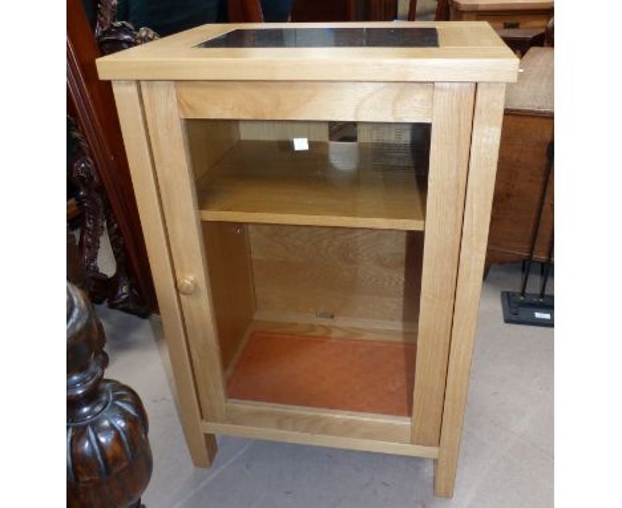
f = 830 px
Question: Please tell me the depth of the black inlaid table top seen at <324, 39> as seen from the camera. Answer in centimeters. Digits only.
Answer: 120.0

